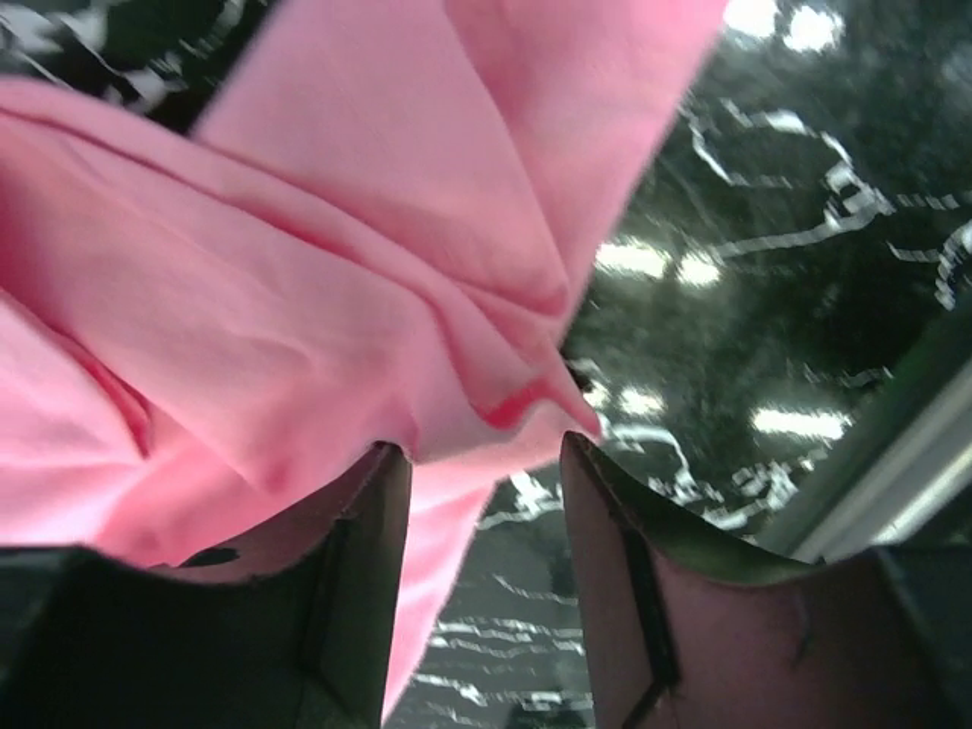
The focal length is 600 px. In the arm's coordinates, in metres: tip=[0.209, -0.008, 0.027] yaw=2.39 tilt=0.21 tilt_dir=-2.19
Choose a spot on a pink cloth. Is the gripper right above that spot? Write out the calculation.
Pink cloth: at (281, 289)
Going straight down, the gripper lands at: (485, 448)
Error right in the image ≈ -0.045 m
Error up in the image ≈ 0.042 m
Image right, in the arm's axes = (cos(yaw), sin(yaw)) = (cos(2.39), sin(2.39)) = (-0.731, 0.683)
Image up, in the arm's axes = (-sin(yaw), cos(yaw)) = (-0.683, -0.731)
Move = error right × image right + error up × image up = -0.045 × (-0.731, 0.683) + 0.042 × (-0.683, -0.731) = (0.004, -0.061) m
Goal = tip + move = (0.209, -0.008) + (0.004, -0.061) = (0.213, -0.069) m
Length of the move = √(0.004² + (-0.061)²) = 0.061 m
Lined up (within 0.02 m)? 0.061 ≥ 0.02, so no
